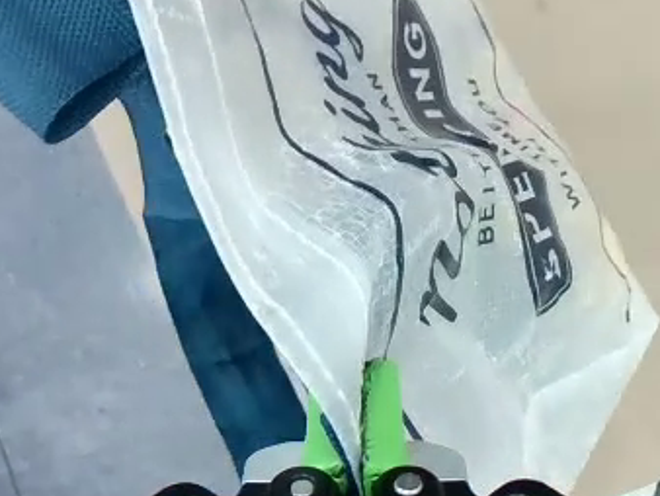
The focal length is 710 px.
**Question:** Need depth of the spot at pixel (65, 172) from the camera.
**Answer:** 1520 mm, roughly.

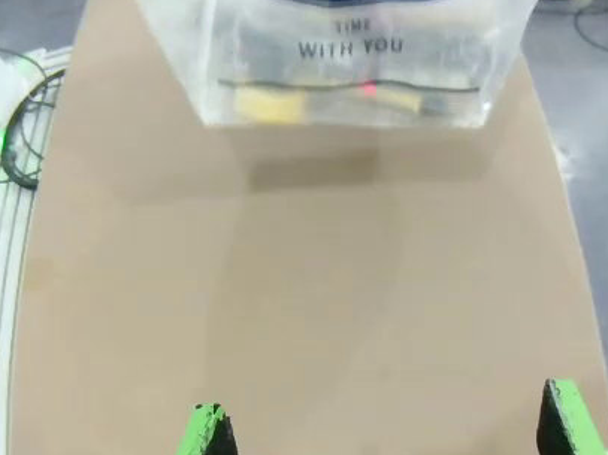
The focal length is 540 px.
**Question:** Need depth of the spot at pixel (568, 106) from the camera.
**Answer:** 1447 mm, roughly.

